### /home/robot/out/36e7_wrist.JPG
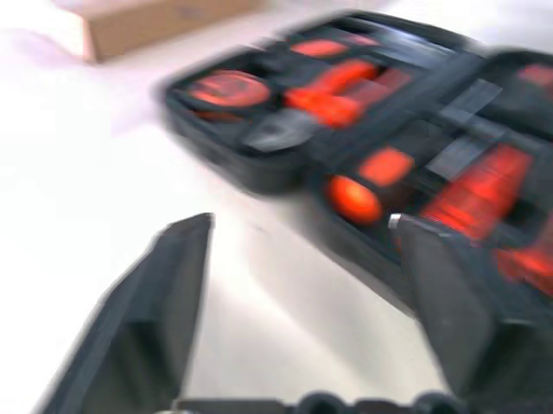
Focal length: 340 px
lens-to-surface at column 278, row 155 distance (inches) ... 7.0
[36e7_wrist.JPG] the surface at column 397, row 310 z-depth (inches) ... 5.5
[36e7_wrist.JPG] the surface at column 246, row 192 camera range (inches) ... 7.4
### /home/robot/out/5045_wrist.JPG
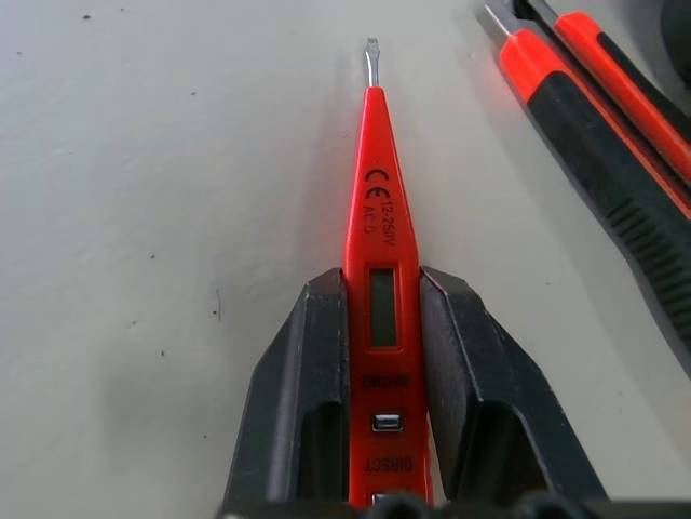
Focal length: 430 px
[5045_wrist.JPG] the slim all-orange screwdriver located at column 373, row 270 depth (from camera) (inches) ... 3.5
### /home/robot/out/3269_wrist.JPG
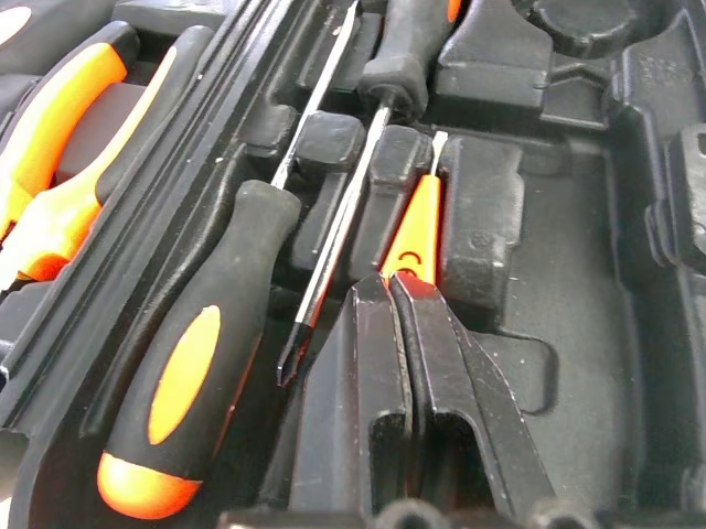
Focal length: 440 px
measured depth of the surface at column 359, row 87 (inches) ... 5.7
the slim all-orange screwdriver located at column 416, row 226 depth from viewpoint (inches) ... 4.6
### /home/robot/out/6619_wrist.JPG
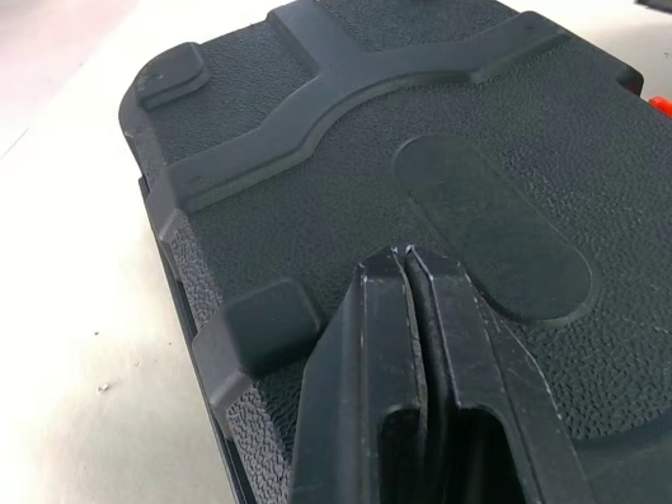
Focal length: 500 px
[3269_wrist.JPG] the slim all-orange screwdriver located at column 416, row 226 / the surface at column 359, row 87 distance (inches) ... 2.3
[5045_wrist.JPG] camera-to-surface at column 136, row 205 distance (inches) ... 3.9
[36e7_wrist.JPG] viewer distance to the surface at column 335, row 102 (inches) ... 8.0
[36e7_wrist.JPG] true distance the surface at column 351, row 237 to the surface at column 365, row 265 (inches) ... 0.5
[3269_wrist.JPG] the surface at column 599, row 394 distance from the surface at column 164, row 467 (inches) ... 4.1
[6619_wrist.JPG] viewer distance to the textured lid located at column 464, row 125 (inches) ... 5.2
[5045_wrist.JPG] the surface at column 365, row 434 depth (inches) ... 3.2
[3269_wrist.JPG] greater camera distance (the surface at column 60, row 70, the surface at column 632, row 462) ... surface at column 60, row 70
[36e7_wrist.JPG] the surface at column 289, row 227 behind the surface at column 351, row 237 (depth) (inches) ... 1.2
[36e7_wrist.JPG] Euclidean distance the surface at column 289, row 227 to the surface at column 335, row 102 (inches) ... 3.3
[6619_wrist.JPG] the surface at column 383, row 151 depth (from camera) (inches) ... 5.0
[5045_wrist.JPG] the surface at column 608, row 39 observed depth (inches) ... 4.9
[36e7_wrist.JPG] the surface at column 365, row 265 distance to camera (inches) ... 5.6
